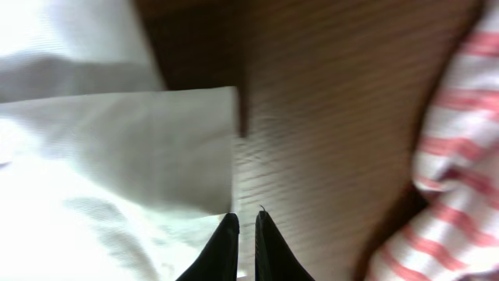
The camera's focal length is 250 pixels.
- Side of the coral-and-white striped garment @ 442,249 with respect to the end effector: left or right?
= right
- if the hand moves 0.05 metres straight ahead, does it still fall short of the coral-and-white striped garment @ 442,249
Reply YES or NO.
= NO.
